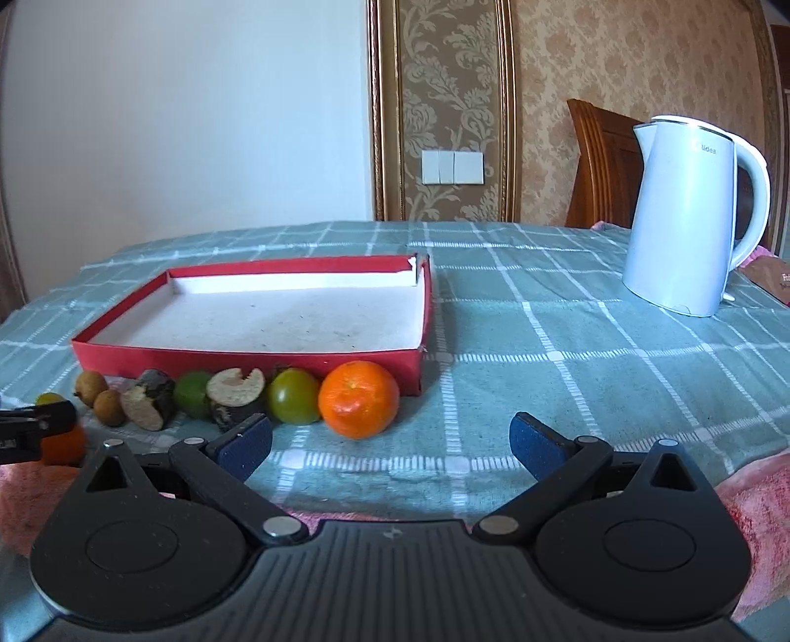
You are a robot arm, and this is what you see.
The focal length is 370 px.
Operator: Trading the positions of the white kettle and the green fruit at <295, 388>, which of them, the white kettle or the green fruit at <295, 388>, moves to the right?
Robot: the green fruit
Operator: Using clock directions with 12 straight ahead, is the white kettle nearer 3 o'clock or 9 o'clock for someone in front of the camera facing it?
Robot: 9 o'clock
Operator: Counting pixel rows from the top of the image, which of the white kettle or the orange at <358, 395> has the lower row index?
Robot: the white kettle
Operator: In the OpenGL convention, where the camera looks down the negative z axis, which object has a z value nearer to zero, the green fruit at <295, 388> or the white kettle?
Robot: the green fruit
